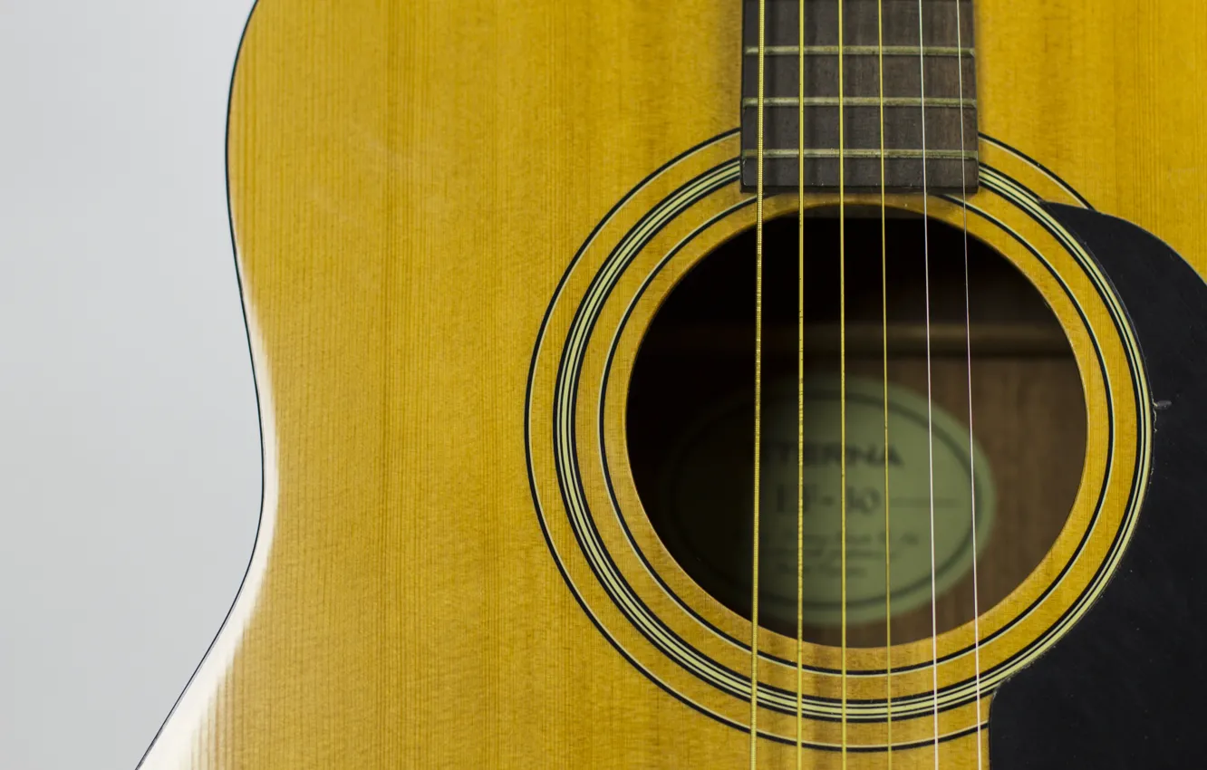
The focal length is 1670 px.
Tell me if the sound hole would slide into a 20 cm opening without touching the sides.
Answer: yes
distance camera the sound hole
Round it.
Answer: 43 cm
What's the span of the fret wire seen at [861, 101] along its longest direction? Round it.
Answer: 5 cm
